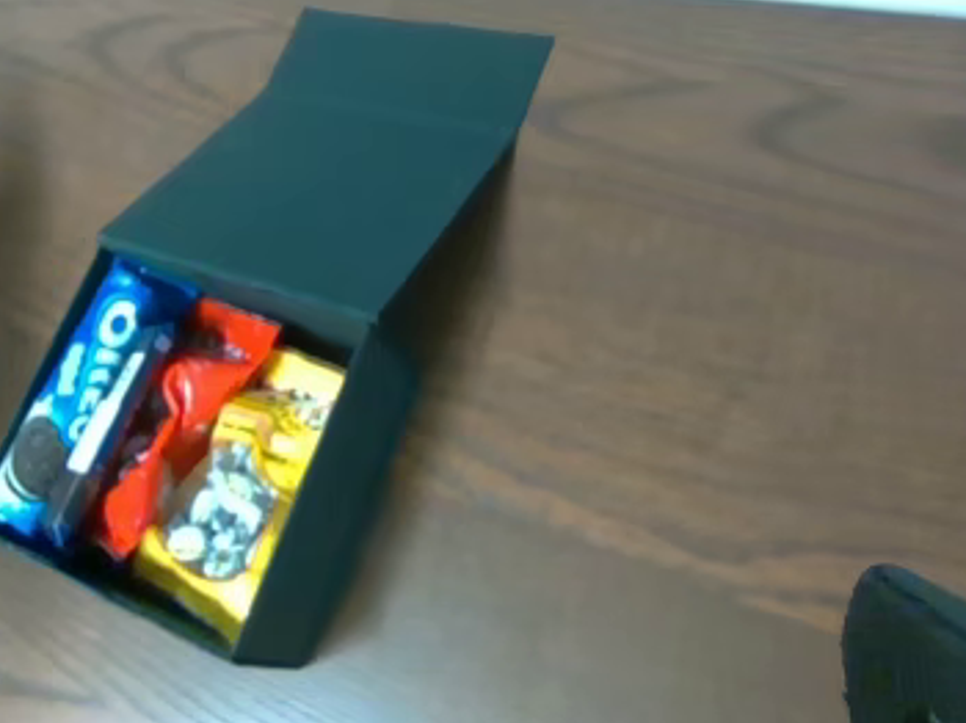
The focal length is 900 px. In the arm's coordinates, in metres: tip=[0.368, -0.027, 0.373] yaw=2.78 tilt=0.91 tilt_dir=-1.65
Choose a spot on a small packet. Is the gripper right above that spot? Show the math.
Small packet: pixel (34, 503)
Spot straight below the gripper: (662, 704)
Error right in the picture ≈ -0.317 m
Error up in the picture ≈ 0.097 m
Picture right, in the arm's axes = (cos(yaw), sin(yaw)) = (cos(2.78), sin(2.78)) = (-0.935, 0.354)
Picture up, in the arm's axes = (-sin(yaw), cos(yaw)) = (-0.354, -0.935)
Move = error right * picture right + error up * picture up = -0.317 * (-0.935, 0.354) + 0.097 * (-0.354, -0.935) = (0.262, -0.203) m
Goal = tip + move = (0.368, -0.027) + (0.262, -0.203) = (0.630, -0.230) m
Length of the move = sqrt(0.262^2 + (-0.203)^2) = 0.331 m
Lined up (within 0.02 m)? 0.331 >= 0.02, so no
